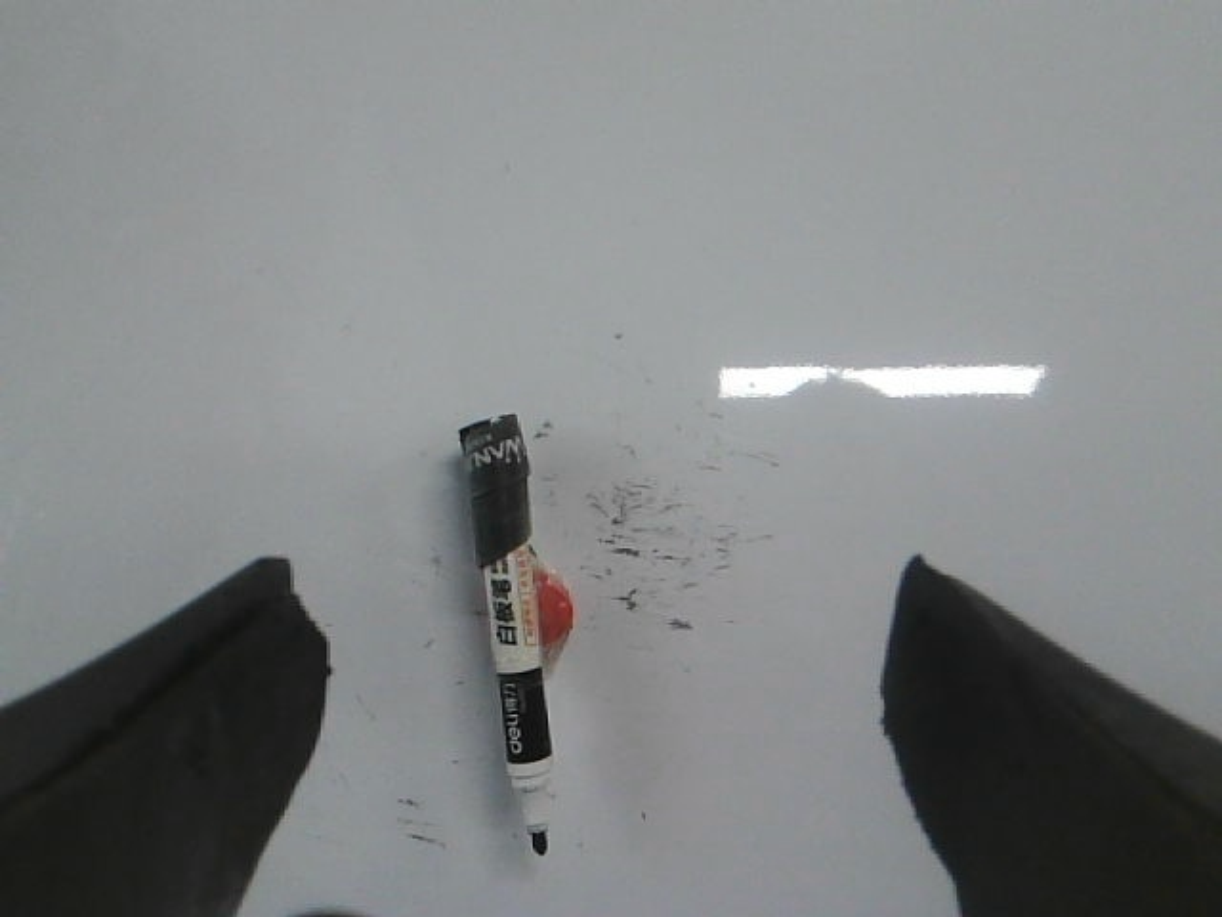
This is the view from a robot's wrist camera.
Laying a cloth over one half of the frame, left or right, which half leaves the part of the whiteboard at (x=312, y=237) covered? left
Where would you grab the whiteboard at (x=312, y=237), its left or right side, to pull it out toward the nearest side edge of the image? left
